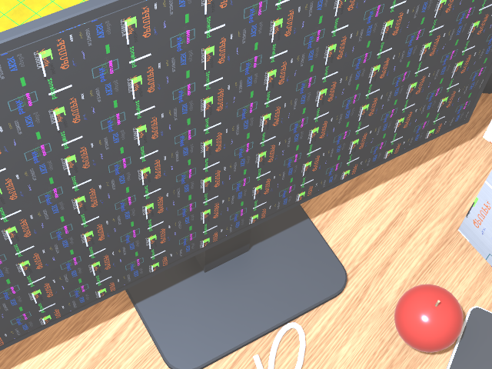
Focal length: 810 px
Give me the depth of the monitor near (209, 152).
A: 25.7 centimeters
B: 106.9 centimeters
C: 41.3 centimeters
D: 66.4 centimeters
D
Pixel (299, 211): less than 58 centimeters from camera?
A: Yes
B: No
B
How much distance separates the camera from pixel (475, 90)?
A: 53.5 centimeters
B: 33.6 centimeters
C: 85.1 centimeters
C
